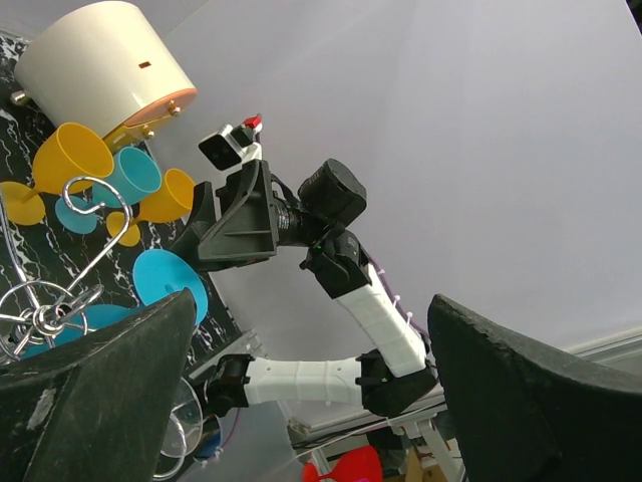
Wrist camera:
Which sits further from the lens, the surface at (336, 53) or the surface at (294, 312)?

The surface at (294, 312)

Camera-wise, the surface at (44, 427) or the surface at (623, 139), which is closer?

The surface at (44, 427)

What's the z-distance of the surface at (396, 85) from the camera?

779 mm

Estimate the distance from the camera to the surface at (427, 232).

812 mm

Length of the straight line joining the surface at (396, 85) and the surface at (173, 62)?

424 mm

